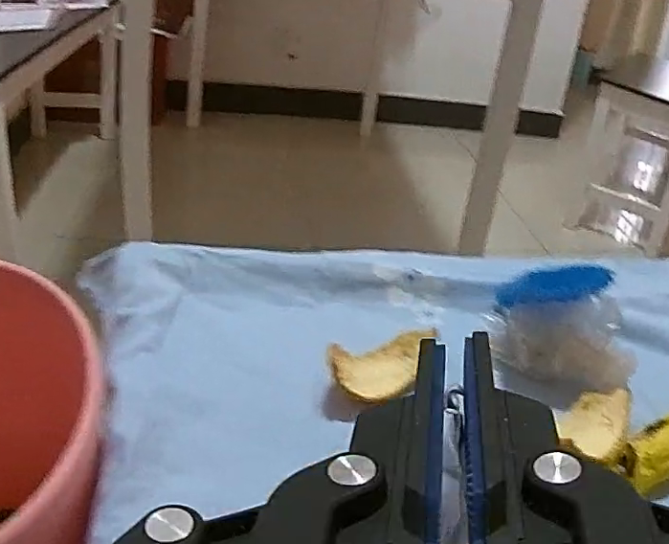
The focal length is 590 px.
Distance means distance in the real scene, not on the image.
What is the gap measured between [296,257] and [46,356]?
18.2 cm

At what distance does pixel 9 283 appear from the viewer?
1.060 feet

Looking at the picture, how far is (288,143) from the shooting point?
74.34 inches

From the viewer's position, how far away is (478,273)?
1.359 ft

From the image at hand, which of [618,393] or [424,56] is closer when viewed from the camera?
[618,393]

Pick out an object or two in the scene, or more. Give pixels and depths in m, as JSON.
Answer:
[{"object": "brush", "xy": [559, 286], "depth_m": 0.320}, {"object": "blue-clothed table", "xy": [275, 300], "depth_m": 0.387}, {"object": "peels", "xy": [379, 363], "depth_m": 0.343}]

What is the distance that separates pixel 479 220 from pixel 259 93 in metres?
1.23

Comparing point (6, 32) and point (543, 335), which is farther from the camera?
point (6, 32)

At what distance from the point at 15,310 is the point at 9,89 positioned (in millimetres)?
766

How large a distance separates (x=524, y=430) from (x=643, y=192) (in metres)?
2.05

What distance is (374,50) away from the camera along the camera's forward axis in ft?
6.33

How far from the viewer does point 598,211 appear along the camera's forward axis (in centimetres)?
163.7

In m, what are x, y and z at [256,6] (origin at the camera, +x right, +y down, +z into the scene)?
(-0.292, -0.883, 1.853)

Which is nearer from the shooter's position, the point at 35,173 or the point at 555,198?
the point at 35,173

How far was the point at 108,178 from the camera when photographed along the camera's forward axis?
1.55 metres

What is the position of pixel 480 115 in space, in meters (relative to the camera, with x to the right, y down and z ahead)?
(0.557, -0.602, 2.166)

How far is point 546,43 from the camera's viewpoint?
2.07m

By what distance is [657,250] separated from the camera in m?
1.50
